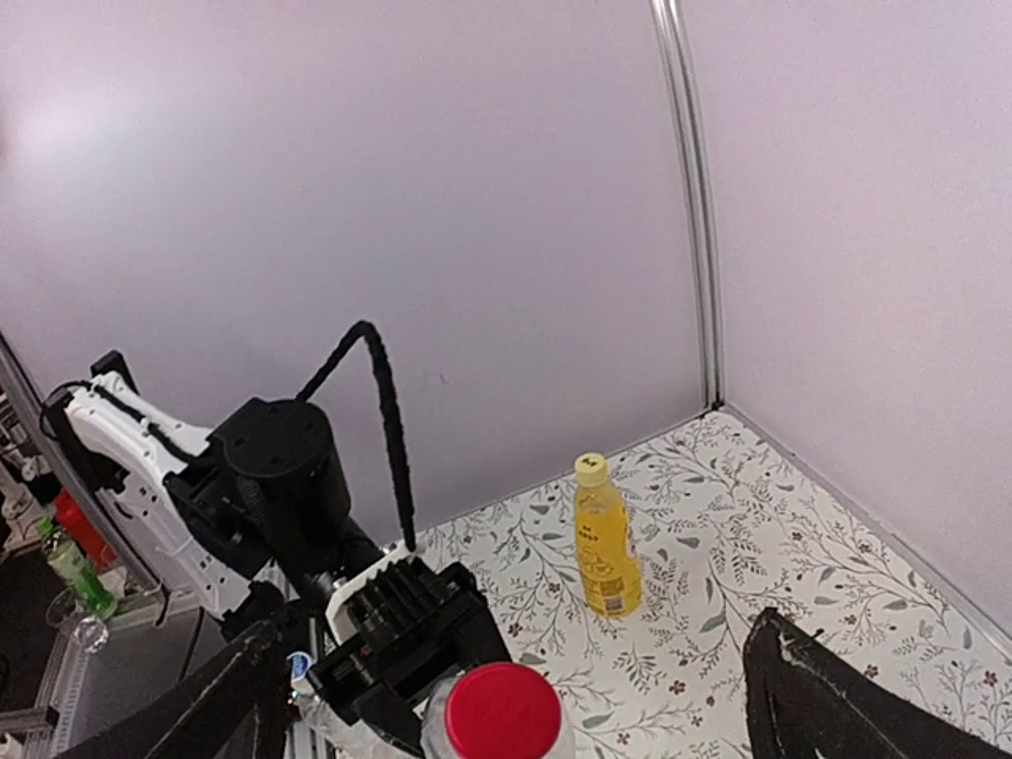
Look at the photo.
Input: Could you tell me the width of the yellow-orange bottle? A rough figure will do.
Output: 5cm, roughly.
Input: Could you work out the distance between the yellow-orange bottle at x=606, y=552 and the red cap at x=502, y=712? A rough figure will do.
Output: My estimate is 43cm.
Input: Say which is nearer to the lens: the yellow-orange bottle or the red cap.
Output: That's the red cap.
